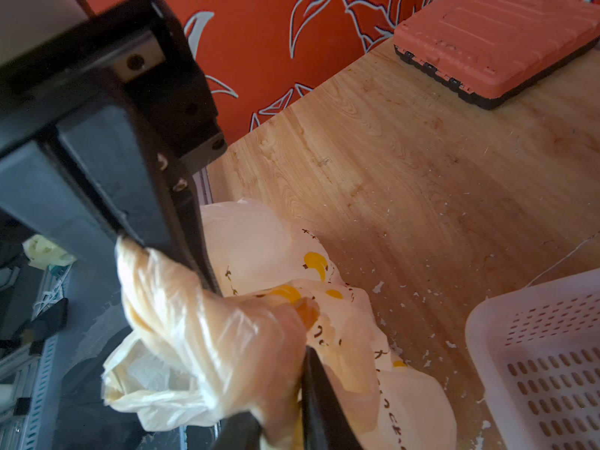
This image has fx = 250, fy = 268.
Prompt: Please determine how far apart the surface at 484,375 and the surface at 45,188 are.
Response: 298 mm

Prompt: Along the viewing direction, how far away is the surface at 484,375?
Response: 217 mm

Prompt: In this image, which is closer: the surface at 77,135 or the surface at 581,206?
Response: the surface at 77,135

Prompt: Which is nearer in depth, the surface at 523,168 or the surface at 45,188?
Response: the surface at 45,188

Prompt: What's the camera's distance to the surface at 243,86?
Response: 630 mm

